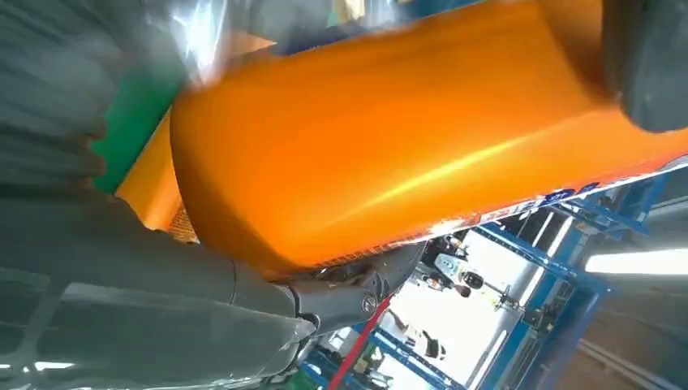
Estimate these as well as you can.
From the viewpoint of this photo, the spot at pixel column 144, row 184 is 27.8 centimeters away.
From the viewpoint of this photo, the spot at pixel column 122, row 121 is 27.3 centimeters away.
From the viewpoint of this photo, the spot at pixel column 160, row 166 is 28.1 centimeters away.
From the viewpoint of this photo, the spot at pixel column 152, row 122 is 29.7 centimeters away.
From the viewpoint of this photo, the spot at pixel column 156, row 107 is 29.3 centimeters away.
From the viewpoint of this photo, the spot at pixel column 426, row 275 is 405.3 centimeters away.
